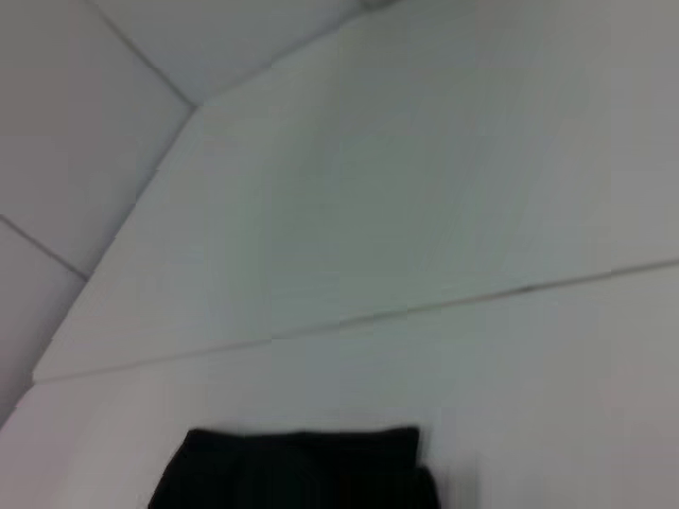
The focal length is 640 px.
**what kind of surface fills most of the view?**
it's a plain, pale surface split into panels or tiles by thin dark lines.

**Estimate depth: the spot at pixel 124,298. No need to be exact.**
Approx. 83 centimeters

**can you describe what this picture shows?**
a blurry view of pale whitish panels with thin seams between them, and a black shape poking in at the bottom edge.

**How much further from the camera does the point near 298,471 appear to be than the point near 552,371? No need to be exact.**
Approx. 7 centimeters

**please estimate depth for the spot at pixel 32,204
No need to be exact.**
Approx. 93 centimeters

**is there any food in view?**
no, there isn't any

